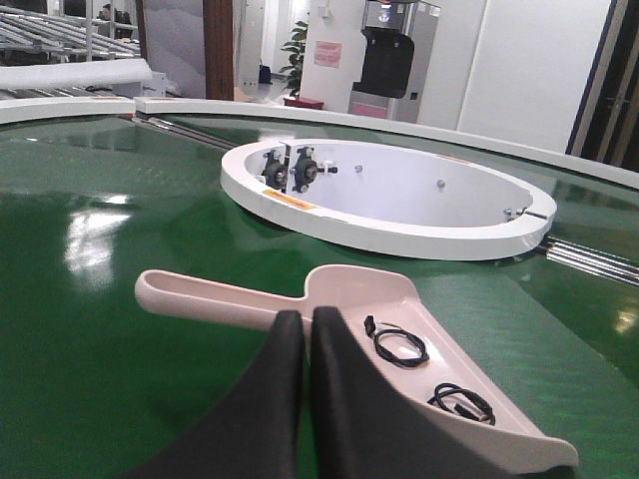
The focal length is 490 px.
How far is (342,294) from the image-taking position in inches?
18.56

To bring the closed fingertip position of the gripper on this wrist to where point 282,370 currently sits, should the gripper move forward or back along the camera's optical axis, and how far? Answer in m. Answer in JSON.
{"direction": "back", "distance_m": 0.034}

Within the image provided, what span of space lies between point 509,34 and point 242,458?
388.8cm

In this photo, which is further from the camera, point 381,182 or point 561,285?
point 381,182

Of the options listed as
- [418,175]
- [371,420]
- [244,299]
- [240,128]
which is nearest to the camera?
[371,420]

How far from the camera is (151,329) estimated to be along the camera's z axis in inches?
16.60

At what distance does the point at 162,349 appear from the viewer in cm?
39.8

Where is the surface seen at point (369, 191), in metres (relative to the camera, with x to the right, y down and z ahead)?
(0.155, -0.063, 1.197)

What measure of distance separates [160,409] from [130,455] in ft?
0.13

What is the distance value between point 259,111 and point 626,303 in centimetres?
121.7

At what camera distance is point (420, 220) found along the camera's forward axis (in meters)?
1.18

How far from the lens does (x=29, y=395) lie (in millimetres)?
333

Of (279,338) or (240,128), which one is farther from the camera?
(240,128)

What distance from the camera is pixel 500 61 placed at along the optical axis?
3.51m

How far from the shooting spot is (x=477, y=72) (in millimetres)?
3616

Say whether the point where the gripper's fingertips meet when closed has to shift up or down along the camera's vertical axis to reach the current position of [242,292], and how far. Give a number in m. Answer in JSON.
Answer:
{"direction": "down", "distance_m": 0.024}

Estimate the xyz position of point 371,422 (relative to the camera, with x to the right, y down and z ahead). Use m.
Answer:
(0.009, 0.030, 0.071)

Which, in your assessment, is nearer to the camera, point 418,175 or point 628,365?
point 628,365

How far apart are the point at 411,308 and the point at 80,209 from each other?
0.44 m

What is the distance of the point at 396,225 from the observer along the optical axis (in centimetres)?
65.3

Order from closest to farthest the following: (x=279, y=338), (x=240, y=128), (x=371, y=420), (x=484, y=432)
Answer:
(x=371, y=420), (x=279, y=338), (x=484, y=432), (x=240, y=128)

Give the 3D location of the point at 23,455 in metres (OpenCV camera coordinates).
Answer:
(-0.164, 0.139, 0.288)

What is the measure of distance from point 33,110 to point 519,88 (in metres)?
3.24

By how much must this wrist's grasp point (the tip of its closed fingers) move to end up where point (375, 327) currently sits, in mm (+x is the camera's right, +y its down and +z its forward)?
(65, 75, 345)

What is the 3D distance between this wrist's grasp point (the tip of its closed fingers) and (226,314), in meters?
0.21

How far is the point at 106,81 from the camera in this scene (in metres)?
1.70

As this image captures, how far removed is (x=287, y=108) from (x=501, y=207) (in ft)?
2.86
